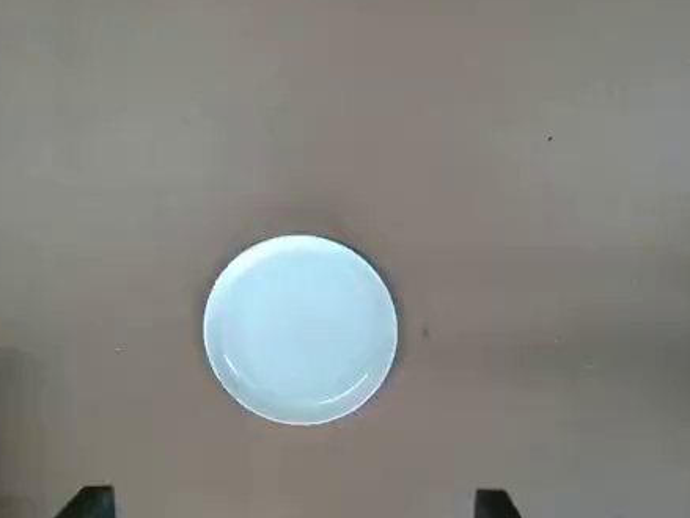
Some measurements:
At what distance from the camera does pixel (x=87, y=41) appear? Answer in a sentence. The photo places pixel (x=87, y=41) at a depth of 0.571 meters.
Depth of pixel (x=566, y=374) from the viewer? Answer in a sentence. In this image, the depth of pixel (x=566, y=374) is roughly 0.601 meters.
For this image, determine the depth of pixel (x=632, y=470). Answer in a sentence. Relative to the camera, pixel (x=632, y=470) sits at a depth of 0.610 meters.
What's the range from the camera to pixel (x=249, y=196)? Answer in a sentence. The scene depth at pixel (x=249, y=196) is 0.584 meters.
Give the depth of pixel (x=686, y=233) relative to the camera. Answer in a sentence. Pixel (x=686, y=233) is at a depth of 0.587 meters.
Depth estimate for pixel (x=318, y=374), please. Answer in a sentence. The depth of pixel (x=318, y=374) is 0.591 meters.
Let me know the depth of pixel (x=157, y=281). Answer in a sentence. As far as I can tell, pixel (x=157, y=281) is 0.592 meters from the camera.
